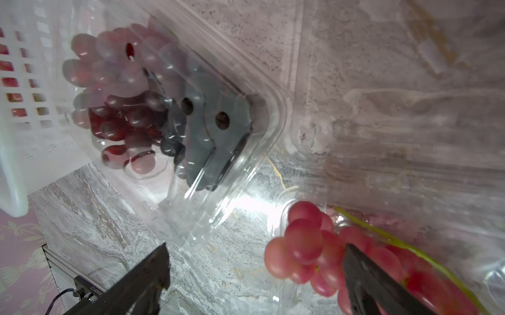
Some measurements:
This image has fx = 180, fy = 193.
Tell me the sideways distance I'd have to cover to line up with the white perforated plastic basket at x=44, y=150.
A) right 183 millimetres
B) left 183 millimetres
B

How far is the white perforated plastic basket from me, looking through this camera?
A) 103 millimetres
B) 155 millimetres
C) 233 millimetres
B

up or down in the cam view to aim at the white perforated plastic basket
A) down
B) up
B

